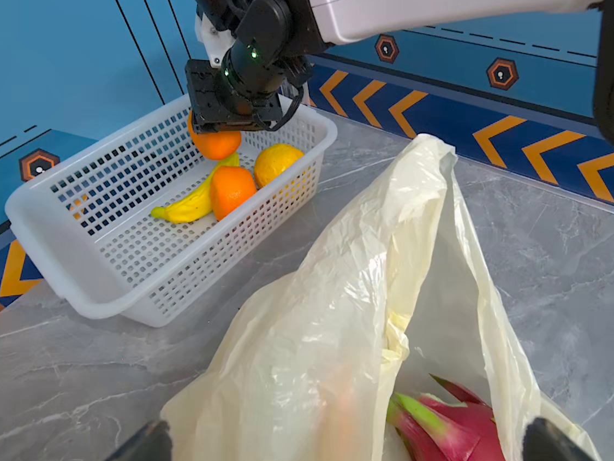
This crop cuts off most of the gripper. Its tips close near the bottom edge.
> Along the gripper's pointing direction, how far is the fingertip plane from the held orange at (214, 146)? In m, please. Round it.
approx. 0.41 m
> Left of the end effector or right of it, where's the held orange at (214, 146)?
left
